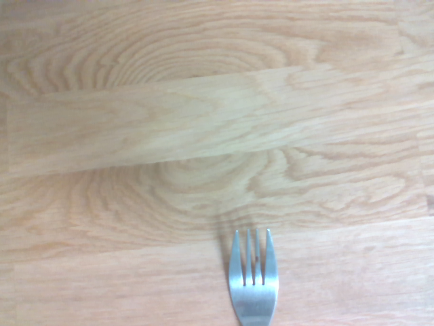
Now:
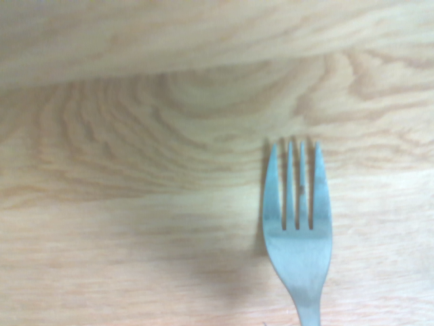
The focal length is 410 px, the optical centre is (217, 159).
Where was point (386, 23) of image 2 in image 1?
[308, 129]
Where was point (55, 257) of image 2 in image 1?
[78, 293]
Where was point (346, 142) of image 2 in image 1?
[283, 210]
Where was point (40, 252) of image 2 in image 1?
[67, 290]
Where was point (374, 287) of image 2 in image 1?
[305, 313]
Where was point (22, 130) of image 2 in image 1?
[58, 202]
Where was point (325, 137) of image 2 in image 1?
[269, 206]
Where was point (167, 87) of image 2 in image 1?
[160, 172]
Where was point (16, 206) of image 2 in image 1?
[51, 256]
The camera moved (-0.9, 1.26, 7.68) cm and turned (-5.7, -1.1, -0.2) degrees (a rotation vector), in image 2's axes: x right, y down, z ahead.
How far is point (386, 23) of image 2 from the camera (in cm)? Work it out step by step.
Same point in image 1: (308, 129)
Lens distortion: small
Corrected for the turn = (308, 129) rotated by (5.7, 1.1, 0.2) degrees = (318, 88)
Shift in x = 318 - 386 = -68 px
Pixels from centre = 318 - 217 = 101 px
Depth = (focal length * move right - pixels from centre * move ahead) / shift = (410 * (-0.9) - 101 * 7.68) / (-68) = (-369 - 775.68) / (-68) = -1144.68 / (-68) = 16.8 cm
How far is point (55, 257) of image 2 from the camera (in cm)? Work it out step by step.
Same point in image 1: (78, 293)
Lens distortion: small
Corrected for the turn = (78, 293) rotated by (5.7, 1.1, 0.2) degrees = (90, 248)
Shift in x = 90 - 55 = 35 px
Pixels from centre = 90 - 217 = -127 px
Depth = (focal length * move right - pixels from centre * move ahead) / shift = (410 * (-0.9) - (-127) * 7.68) / 35 = (-369 - (-975.36)) / 35 = 606.36 / 35 = 17.3 cm
